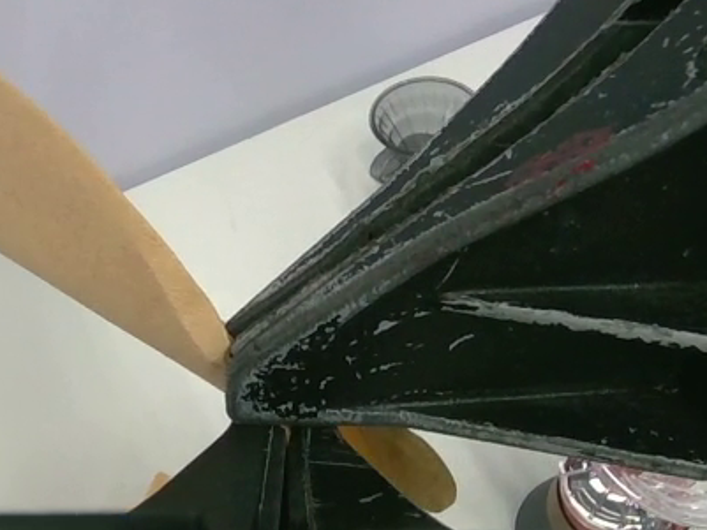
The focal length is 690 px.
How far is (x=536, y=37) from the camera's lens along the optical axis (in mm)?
104

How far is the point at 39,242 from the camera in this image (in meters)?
0.117

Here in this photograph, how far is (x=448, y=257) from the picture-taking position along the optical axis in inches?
3.73

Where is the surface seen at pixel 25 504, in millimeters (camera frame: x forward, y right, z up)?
(533, -271, -198)

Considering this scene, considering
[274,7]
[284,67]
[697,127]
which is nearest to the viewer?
[697,127]

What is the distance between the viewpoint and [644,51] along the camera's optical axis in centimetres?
8.7

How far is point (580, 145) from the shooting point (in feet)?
0.280

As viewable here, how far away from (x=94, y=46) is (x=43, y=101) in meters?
0.070

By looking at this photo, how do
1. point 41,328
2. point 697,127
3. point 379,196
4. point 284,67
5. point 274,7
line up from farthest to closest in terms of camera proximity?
1. point 284,67
2. point 274,7
3. point 41,328
4. point 379,196
5. point 697,127

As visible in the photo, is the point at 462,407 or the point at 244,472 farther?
the point at 462,407

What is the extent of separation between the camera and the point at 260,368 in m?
0.101

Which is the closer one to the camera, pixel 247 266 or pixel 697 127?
pixel 697 127

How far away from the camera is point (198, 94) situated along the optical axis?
70.4cm

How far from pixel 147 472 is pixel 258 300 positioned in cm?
49.5

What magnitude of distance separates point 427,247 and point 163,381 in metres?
0.545

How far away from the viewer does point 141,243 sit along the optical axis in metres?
0.107

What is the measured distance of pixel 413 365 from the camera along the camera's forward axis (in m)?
0.105

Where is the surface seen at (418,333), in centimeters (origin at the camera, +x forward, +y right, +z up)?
(10.2, 0.9, -1.0)

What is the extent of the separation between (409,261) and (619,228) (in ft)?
0.095

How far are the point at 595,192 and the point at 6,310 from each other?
2.198 ft

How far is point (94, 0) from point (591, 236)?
23.32 inches

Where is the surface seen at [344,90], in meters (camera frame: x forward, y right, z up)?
(0.806, -0.012, 0.199)
